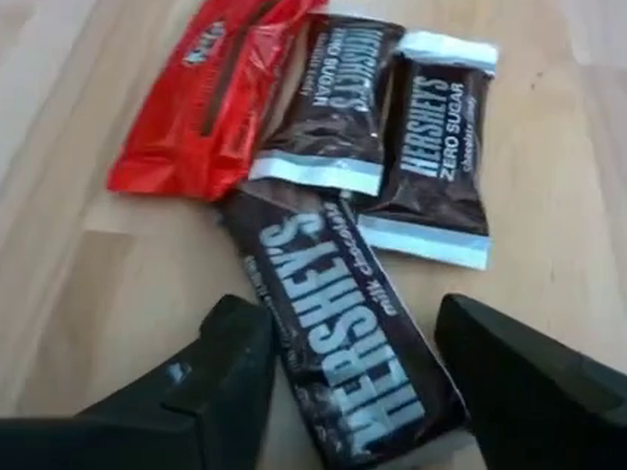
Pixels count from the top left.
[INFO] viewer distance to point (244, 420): 0.08 metres
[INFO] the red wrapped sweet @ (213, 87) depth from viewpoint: 0.12 metres
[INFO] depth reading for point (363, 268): 0.10 metres
